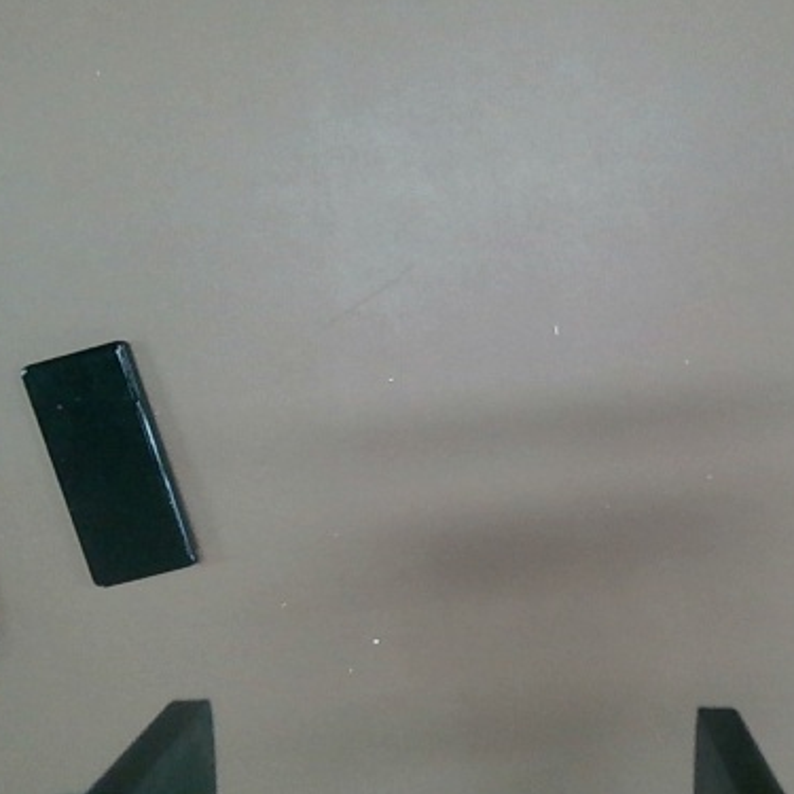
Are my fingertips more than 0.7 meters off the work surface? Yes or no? No.
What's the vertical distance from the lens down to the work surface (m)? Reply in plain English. The camera is at 0.549 meters.
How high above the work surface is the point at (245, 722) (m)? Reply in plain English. Its height is 0.000 meters.
